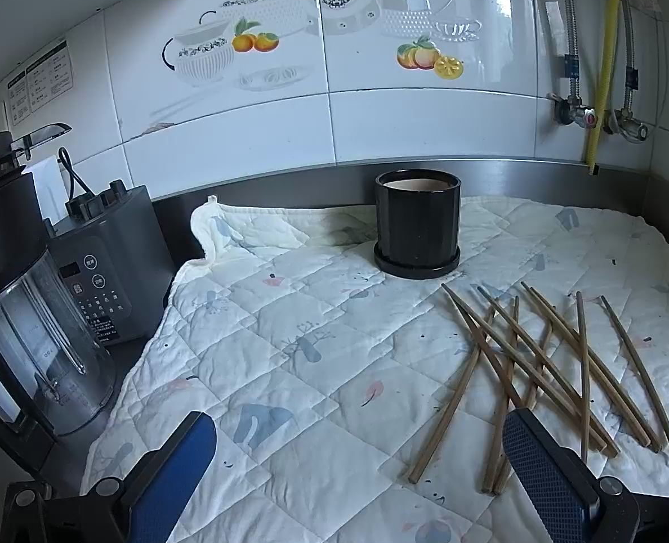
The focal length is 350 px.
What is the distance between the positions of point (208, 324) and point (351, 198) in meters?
0.268

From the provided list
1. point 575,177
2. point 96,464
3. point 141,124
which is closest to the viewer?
point 96,464

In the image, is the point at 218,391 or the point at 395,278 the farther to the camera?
the point at 395,278

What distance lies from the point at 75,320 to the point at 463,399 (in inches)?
15.22

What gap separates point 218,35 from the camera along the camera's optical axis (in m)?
0.393

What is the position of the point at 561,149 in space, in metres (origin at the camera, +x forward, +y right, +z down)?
(0.487, 0.389, -0.227)

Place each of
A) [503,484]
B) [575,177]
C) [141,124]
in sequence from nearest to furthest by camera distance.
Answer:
[503,484] → [141,124] → [575,177]

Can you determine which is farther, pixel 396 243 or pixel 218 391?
pixel 396 243

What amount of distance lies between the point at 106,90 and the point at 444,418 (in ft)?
2.063

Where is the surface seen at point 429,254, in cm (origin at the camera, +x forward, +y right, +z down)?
(40.3, 11.3, -2.1)

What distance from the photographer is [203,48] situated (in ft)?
1.313

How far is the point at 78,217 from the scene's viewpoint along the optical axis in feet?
1.102

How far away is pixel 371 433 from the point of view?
0.238 m

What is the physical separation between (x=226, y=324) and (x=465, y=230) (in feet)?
1.202

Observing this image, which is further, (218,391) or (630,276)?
(630,276)

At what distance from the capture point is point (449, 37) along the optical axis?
405mm

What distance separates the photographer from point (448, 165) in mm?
483

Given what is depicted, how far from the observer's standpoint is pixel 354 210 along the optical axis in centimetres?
50.6

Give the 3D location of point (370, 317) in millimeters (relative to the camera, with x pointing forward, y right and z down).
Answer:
(359, 37, 48)

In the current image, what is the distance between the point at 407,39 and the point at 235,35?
0.791ft

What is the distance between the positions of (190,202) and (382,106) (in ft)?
1.034

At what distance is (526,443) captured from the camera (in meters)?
0.079

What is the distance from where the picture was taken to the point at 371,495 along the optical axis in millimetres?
193
